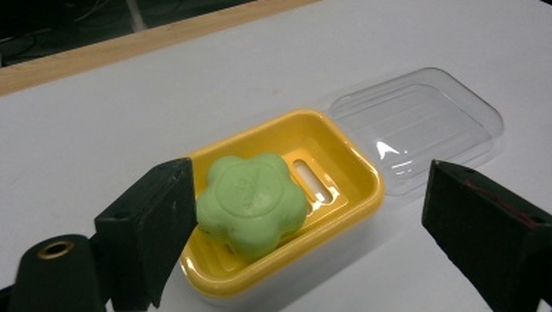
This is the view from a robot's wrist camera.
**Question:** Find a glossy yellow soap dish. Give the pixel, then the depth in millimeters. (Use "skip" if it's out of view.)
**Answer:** (x=346, y=162), 209 mm

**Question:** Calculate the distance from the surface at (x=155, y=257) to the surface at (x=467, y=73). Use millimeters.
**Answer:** 355

